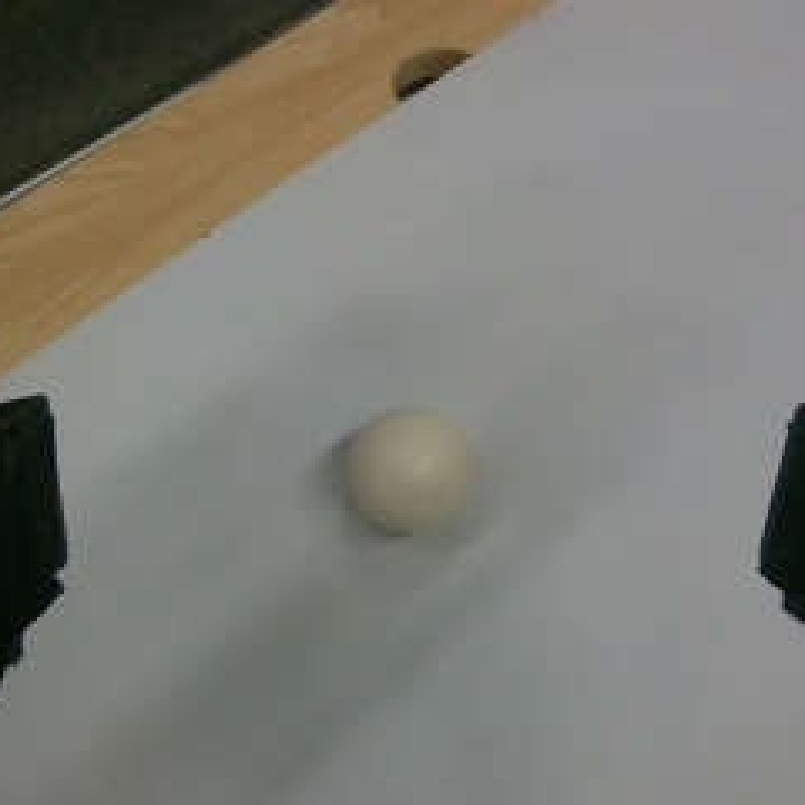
which way does the wooden strip need to move to get to the ball? left or right? right
Is the ball more than 0.03 metres in width? (Y/N) Y
Using the wooden strip as the baseline, is the ball closer to the camera or farther from it? closer
Image-space vertical direction needed to move the wooden strip onto the ball: up or down? down
